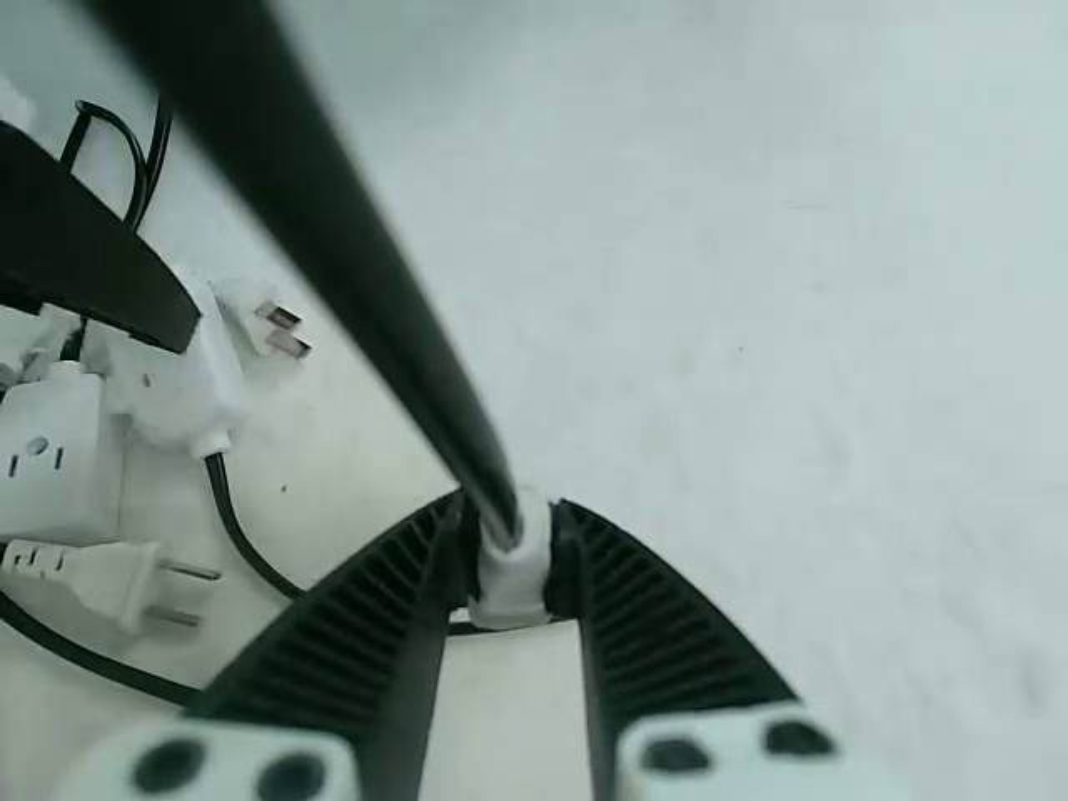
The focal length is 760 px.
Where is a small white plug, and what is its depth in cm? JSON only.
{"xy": [251, 307], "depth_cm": 25.6}
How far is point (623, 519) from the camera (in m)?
0.22
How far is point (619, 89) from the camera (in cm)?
30.7
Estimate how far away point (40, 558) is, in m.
0.21
